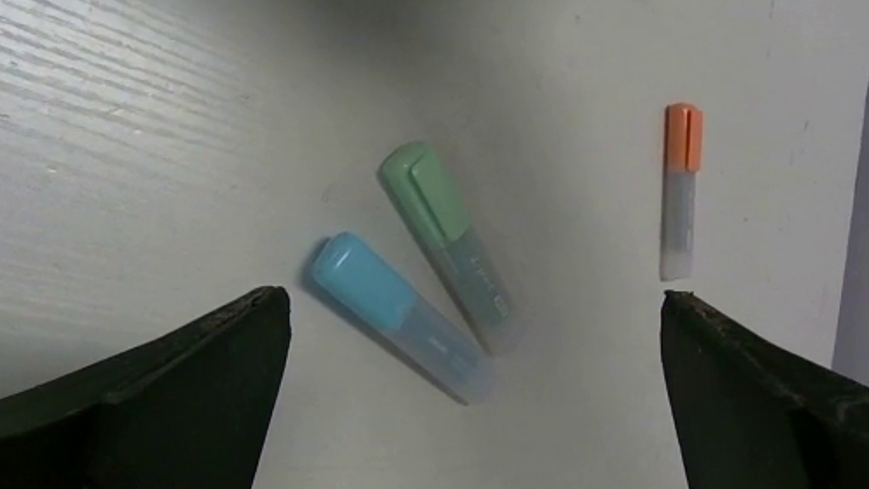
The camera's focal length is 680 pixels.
**Question:** Is the orange-capped marker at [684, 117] positioned less than 7.5 inches from the arm's fingertips? Return a boolean.
**Answer:** false

**Question:** Report fingertip-to-green cap range. Use inches. Roughly is fine. Just the number.
**Answer:** 6

